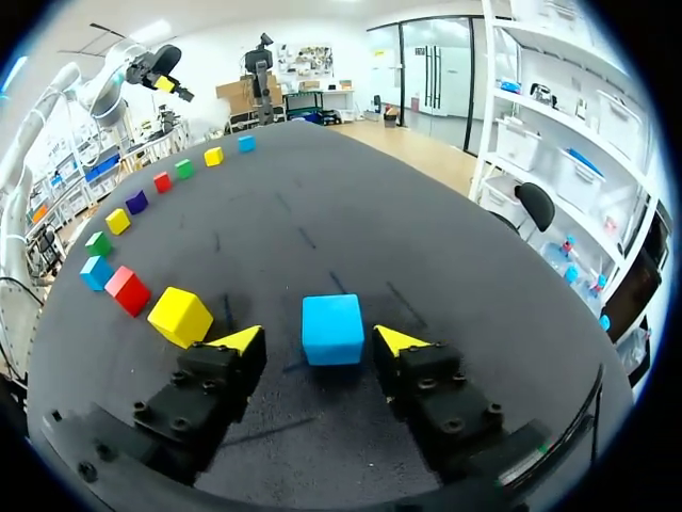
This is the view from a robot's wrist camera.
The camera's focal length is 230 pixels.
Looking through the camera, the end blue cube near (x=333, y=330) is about 10.4 cm away.
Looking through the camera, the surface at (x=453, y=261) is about 17.1 cm away.
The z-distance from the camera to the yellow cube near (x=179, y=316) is 11.0 cm.
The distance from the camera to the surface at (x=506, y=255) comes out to 17.0 cm.
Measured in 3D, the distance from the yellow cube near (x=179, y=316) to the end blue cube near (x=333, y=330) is 9.1 cm.
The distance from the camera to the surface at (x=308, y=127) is 58.1 cm.
